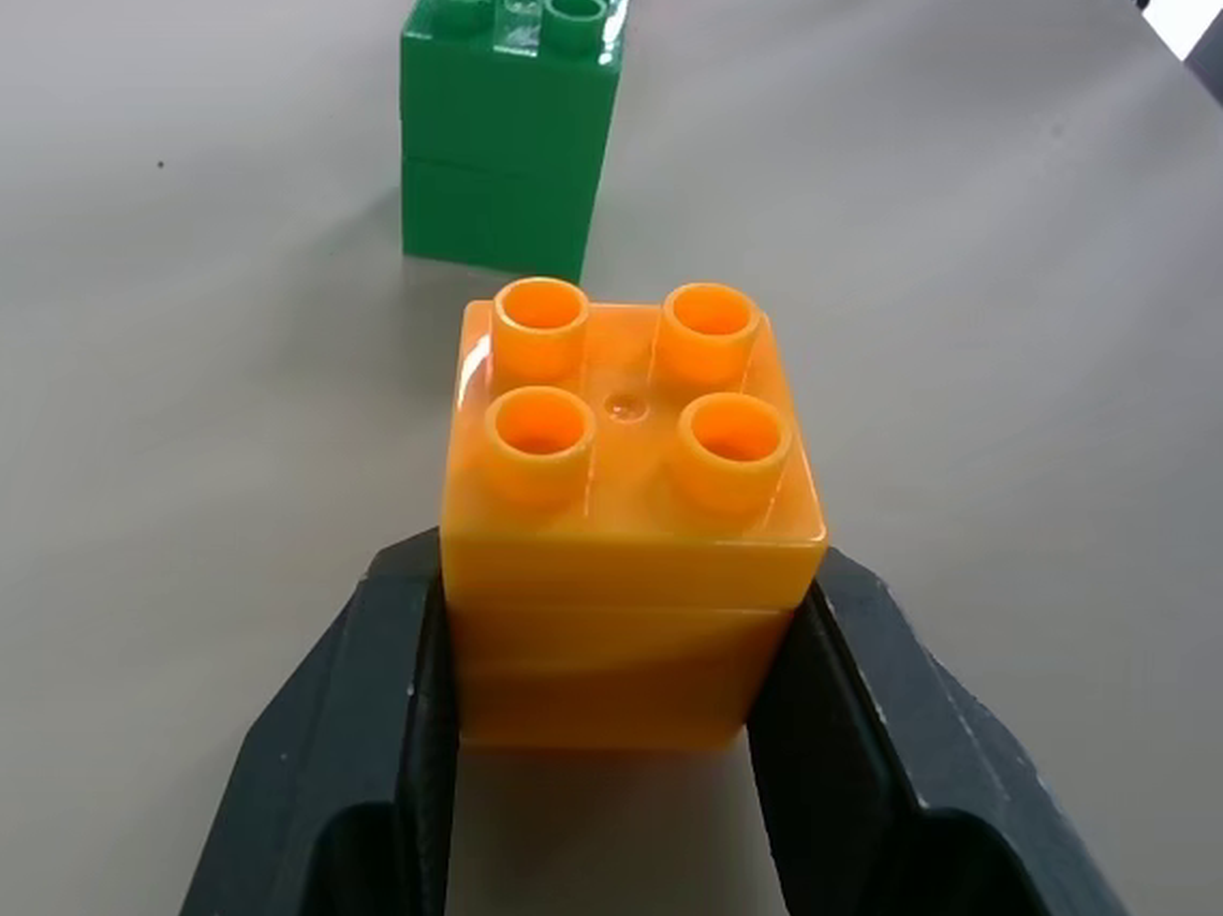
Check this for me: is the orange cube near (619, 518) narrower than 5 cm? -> yep
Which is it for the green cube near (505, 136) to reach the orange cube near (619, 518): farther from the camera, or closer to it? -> closer
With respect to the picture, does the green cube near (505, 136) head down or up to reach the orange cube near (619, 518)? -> down
